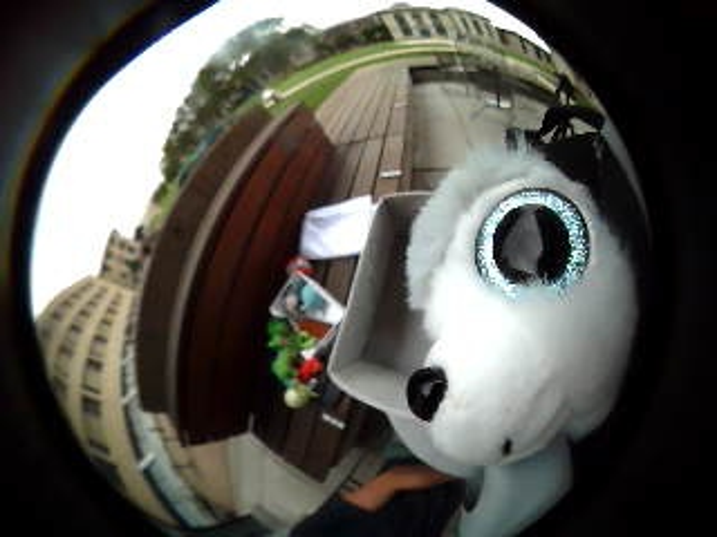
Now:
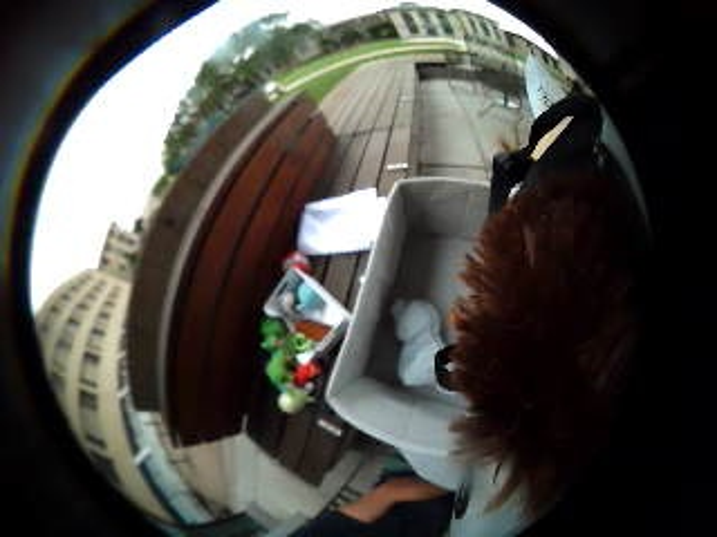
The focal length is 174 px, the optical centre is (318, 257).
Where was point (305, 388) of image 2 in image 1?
[309, 383]
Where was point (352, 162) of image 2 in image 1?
[349, 170]
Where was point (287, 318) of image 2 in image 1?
[292, 318]
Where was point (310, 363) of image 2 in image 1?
[313, 359]
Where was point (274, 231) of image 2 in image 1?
[277, 238]
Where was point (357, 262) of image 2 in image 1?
[354, 266]
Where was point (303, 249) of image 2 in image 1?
[305, 254]
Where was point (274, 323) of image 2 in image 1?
[279, 323]
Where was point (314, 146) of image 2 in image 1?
[313, 156]
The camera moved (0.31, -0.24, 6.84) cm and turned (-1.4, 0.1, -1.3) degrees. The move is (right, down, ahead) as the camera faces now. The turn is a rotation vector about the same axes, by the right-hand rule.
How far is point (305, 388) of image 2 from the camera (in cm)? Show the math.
In image 1: (309, 383)
Lens distortion: too large to triangulate
Depth by eye ≈ 64.3 cm
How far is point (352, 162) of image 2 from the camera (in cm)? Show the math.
In image 1: (349, 170)
Lens distortion: too large to triangulate
Depth by eye ≈ 107.2 cm
